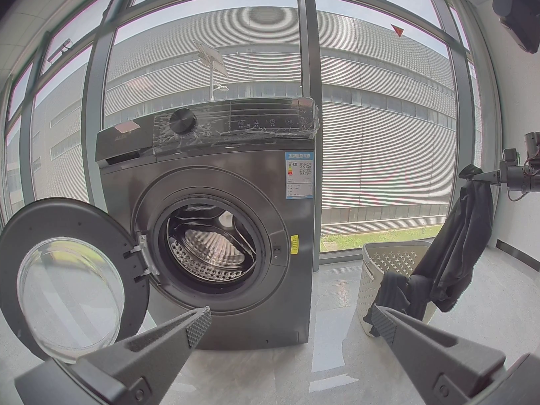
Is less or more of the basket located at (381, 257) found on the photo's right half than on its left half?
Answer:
more
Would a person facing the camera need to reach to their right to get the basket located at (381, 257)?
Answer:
no
